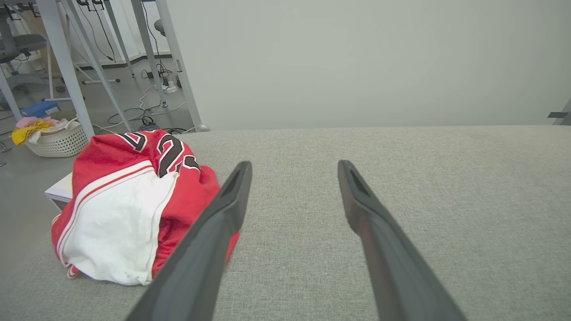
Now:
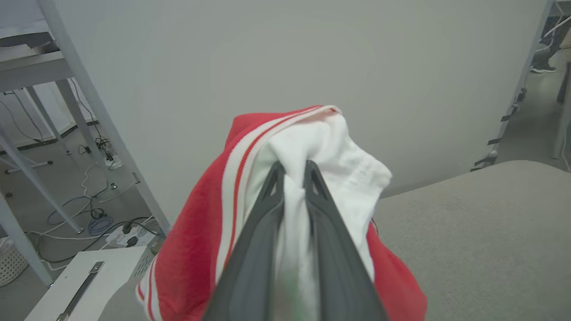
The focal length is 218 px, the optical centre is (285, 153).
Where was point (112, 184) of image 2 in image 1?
[164, 103]
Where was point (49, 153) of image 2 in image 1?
[118, 73]
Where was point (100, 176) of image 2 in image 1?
[156, 96]
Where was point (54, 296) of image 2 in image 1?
hidden
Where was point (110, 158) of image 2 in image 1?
[166, 83]
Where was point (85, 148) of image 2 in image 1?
[148, 73]
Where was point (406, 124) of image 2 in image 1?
[456, 63]
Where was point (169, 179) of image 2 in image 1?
[205, 73]
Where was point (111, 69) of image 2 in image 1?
out of view
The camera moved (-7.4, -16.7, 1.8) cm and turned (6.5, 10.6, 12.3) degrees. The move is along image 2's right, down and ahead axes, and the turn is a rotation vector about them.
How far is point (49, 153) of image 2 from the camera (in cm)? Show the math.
Match in image 1: (118, 73)
Lens distortion: too large to triangulate
Estimated depth ≈ 192.1 cm
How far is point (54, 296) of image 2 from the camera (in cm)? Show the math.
Match in image 1: hidden, so can't triangulate
Estimated depth ≈ 57.2 cm
